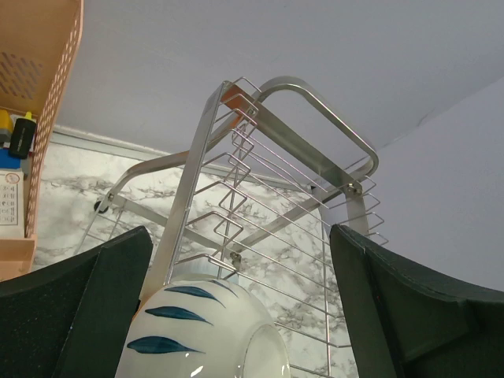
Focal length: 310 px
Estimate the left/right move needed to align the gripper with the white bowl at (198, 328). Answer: From here, 1.9 centimetres to the left.
